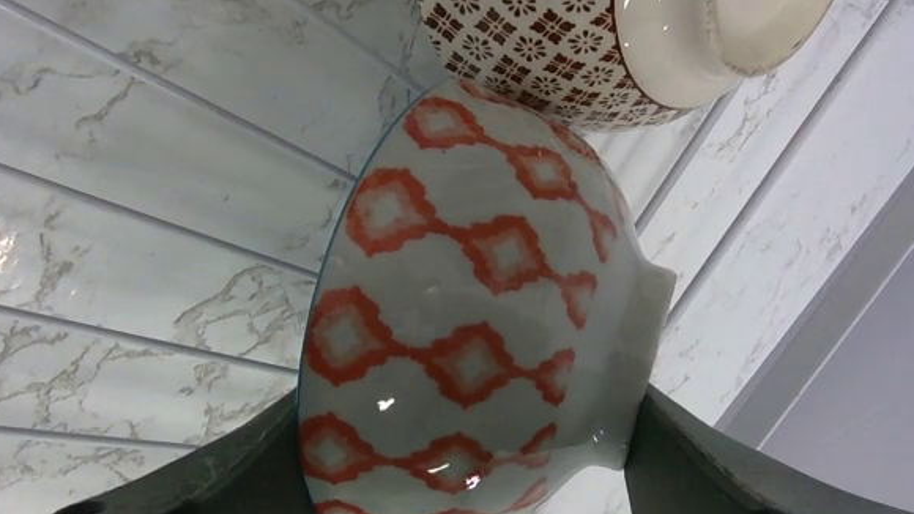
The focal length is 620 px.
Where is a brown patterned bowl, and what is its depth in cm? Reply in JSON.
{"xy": [613, 26], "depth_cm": 12.6}
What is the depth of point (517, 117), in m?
0.120
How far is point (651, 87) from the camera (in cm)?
13.9
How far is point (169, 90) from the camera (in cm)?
15.0
